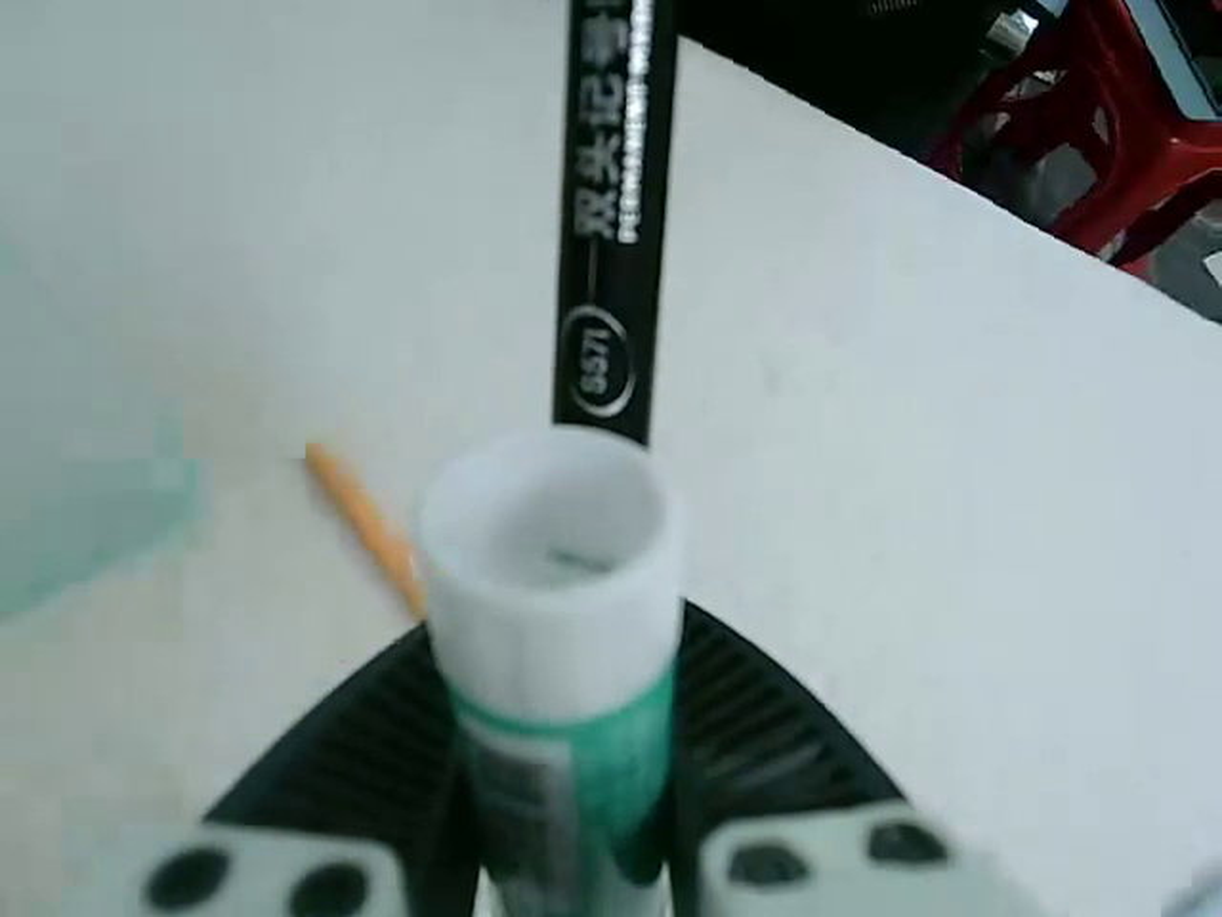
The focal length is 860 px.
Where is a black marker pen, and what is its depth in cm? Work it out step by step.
Position in the image: (613, 193)
Opposite edges: (561, 218), (662, 222)
Size in the image = √((662 − 561)² + (222 − 218)²) = 101 px
Real size ≈ 1.2 cm
Distance from the camera = focal length × real size / size in the image = 860 × 1.2 / 101 = 10.2 cm
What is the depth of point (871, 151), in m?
0.411
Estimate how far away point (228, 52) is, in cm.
34.8
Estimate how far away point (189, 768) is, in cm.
27.7
